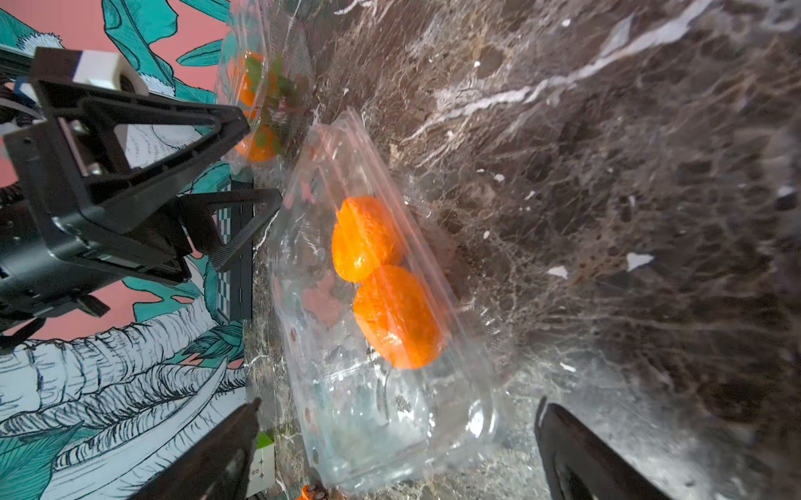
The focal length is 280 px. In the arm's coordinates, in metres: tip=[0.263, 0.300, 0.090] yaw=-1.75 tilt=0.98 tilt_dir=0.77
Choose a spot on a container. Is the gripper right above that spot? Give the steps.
Container: pixel (265, 75)
Where the gripper would land: (513, 368)
Error right in the image ≈ -0.209 m
Error up in the image ≈ 0.219 m
Image right, in the arm's axes = (cos(yaw), sin(yaw)) = (cos(-1.75), sin(-1.75)) = (-0.178, -0.984)
Image up, in the arm's axes = (-sin(yaw), cos(yaw)) = (0.984, -0.178)
Move = error right × image right + error up × image up = -0.209 × (-0.178, -0.984) + 0.219 × (0.984, -0.178) = (0.253, 0.167) m
New position = tip + move = (0.263, 0.300) + (0.253, 0.167) = (0.516, 0.467) m
Length of the move = √(0.253² + 0.167²) = 0.303 m
Lined up (within 0.02 m)? 0.303 ≥ 0.02, so no
